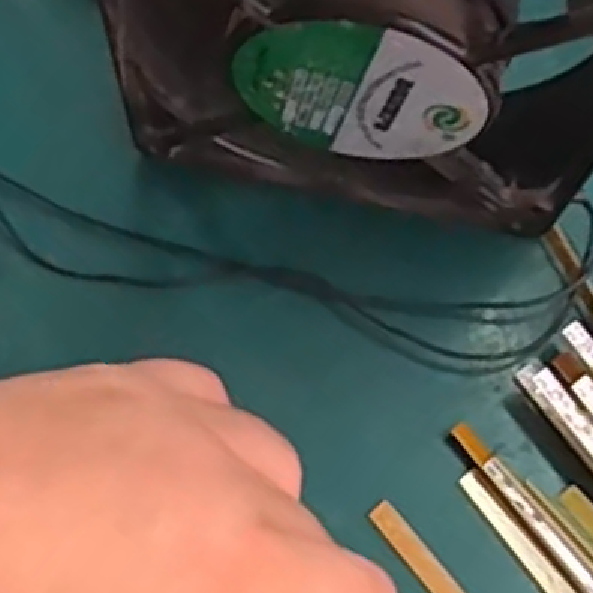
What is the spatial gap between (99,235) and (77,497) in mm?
117

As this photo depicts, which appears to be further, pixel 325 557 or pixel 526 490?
pixel 526 490

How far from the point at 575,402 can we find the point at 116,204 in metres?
0.14

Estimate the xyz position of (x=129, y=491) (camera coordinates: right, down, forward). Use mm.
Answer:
(-31, 36, 187)

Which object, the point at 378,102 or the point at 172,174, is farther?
the point at 172,174

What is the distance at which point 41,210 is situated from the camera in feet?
0.94

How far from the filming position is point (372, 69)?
22.2cm

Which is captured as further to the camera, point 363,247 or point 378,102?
point 363,247

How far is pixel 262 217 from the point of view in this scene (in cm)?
28.9

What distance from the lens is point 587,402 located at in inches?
10.31

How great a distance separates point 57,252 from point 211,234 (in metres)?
0.04

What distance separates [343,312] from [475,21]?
0.318 ft

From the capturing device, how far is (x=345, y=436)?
273 mm

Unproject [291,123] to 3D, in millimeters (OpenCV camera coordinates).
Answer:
(-1, -44, 253)

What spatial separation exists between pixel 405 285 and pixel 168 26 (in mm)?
96

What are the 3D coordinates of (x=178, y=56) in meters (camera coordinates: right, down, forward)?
(-0.031, -0.064, 0.266)

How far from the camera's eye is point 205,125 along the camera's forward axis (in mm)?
278

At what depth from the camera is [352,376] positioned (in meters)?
0.28

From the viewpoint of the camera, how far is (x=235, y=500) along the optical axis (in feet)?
0.64

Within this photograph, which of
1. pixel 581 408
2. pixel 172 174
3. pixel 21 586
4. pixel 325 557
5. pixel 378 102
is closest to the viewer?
pixel 21 586

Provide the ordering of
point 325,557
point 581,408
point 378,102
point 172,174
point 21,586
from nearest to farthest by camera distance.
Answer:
point 21,586 → point 325,557 → point 378,102 → point 581,408 → point 172,174

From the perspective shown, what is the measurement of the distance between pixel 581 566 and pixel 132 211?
0.15 meters

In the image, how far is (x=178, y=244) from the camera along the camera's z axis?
0.945 feet
